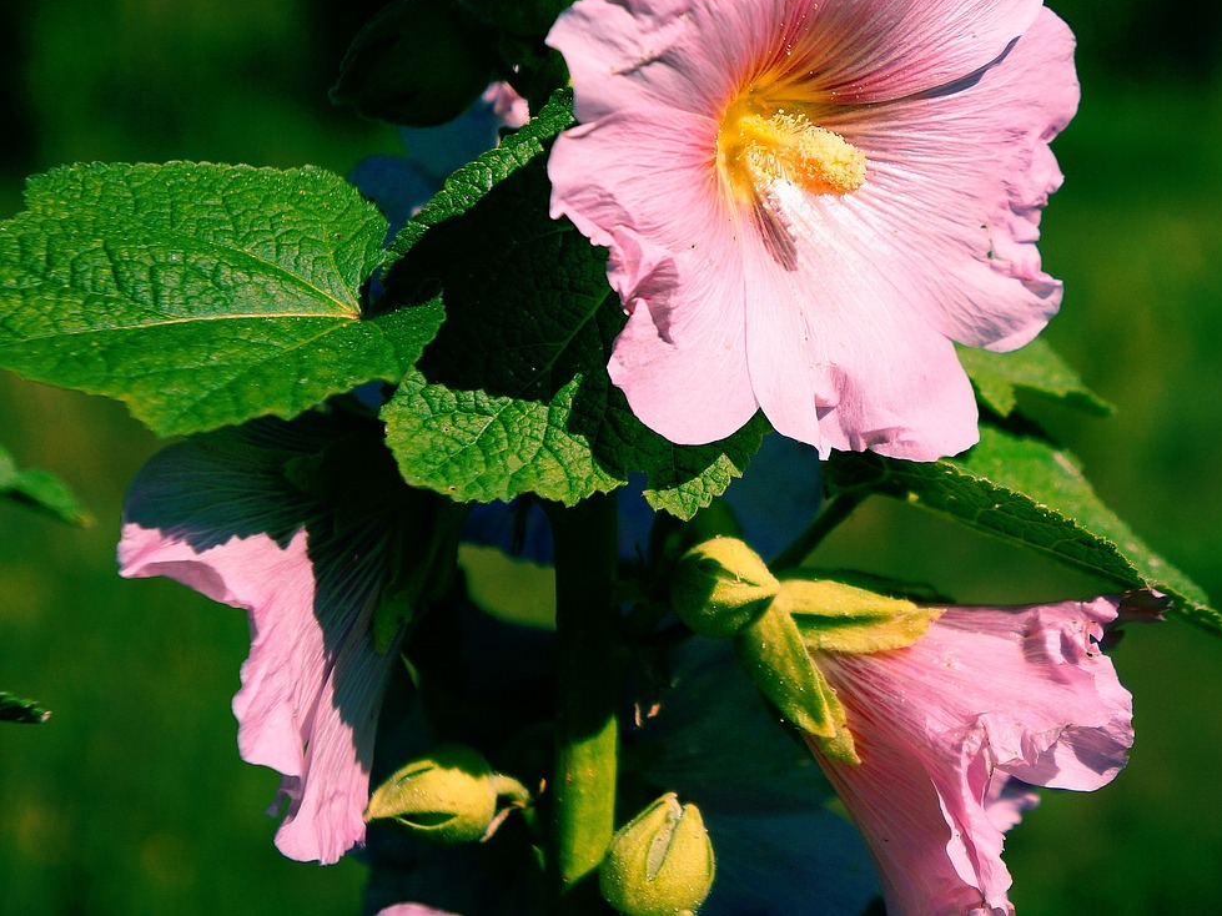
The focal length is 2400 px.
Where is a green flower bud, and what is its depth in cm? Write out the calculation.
Location: (446, 796)
Edges: (366, 804), (528, 794)
Apparent size = sqrt((528 - 366)^2 + (804 - 794)^2) = 162 px
Real size ≈ 3.0 cm
Distance = focal length * real size / apparent size = 2400 * 3.0 / 162 = 44.4 cm
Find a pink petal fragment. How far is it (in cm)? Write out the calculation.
Location: (288, 622)
Edges: (195, 439), (365, 836)
Apparent size = sqrt((365 - 195)^2 + (836 - 439)^2) = 432 px
Real size ≈ 7.7 cm
Distance = focal length * real size / apparent size = 2400 * 7.7 / 432 = 42.8 cm
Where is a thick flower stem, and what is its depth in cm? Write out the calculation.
Location: (586, 694)
Edges: (582, 911), (588, 499)
Apparent size = sqrt((588 - 582)^2 + (911 - 499)^2) = 412 px
Real size ≈ 8.0 cm
Distance = focal length * real size / apparent size = 2400 * 8.0 / 412 = 46.6 cm
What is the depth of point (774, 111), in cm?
45.6
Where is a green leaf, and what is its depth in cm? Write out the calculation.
Location: (528, 351)
Edges: (448, 181), (594, 491)
Apparent size = sqrt((594 - 448)^2 + (491 - 181)^2) = 343 px
Real size ≈ 6.1 cm
Distance = focal length * real size / apparent size = 2400 * 6.1 / 343 = 42.7 cm
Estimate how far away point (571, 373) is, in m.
0.426
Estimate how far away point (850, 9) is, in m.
0.428
